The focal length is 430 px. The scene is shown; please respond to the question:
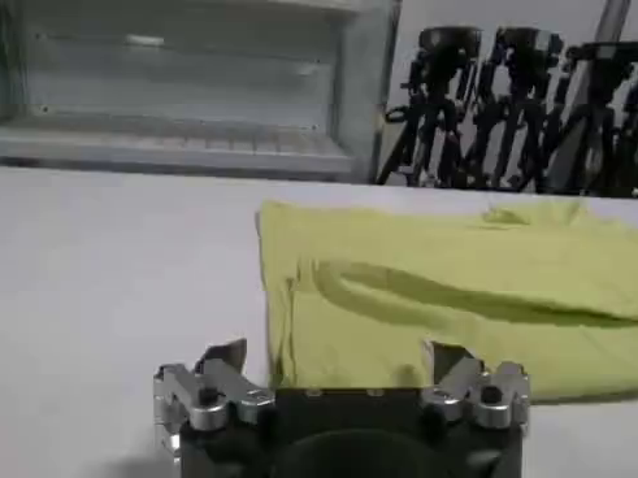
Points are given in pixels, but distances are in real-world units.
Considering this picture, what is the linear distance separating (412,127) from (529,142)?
1.348ft

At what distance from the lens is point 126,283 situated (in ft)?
0.98

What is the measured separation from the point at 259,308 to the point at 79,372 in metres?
0.11

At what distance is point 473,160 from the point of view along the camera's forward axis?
4.167 feet

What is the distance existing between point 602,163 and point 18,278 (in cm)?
154.6

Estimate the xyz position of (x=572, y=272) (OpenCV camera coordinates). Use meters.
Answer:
(0.229, 0.030, 0.390)

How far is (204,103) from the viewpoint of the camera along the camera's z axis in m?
1.31

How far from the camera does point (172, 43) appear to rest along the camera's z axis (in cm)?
123.4

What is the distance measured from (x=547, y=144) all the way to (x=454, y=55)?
0.59m

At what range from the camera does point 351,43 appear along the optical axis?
3.776 ft

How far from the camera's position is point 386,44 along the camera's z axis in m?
0.89

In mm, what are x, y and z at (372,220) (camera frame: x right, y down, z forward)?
(57, -20, 461)

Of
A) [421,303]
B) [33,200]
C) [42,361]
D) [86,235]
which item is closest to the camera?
[42,361]

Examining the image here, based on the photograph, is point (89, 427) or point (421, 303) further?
point (421, 303)

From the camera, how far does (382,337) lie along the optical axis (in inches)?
10.85

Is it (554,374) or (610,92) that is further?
(610,92)

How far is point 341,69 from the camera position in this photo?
1253 mm

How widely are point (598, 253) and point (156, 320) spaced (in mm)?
424

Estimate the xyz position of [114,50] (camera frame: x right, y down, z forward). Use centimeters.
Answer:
(-58.3, -54.0, 121.3)

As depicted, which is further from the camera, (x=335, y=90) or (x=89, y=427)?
(x=335, y=90)

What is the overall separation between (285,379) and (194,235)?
0.668ft

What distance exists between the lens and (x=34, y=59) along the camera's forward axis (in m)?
1.18

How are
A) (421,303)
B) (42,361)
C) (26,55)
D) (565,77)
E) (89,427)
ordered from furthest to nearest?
(565,77) → (26,55) → (421,303) → (42,361) → (89,427)
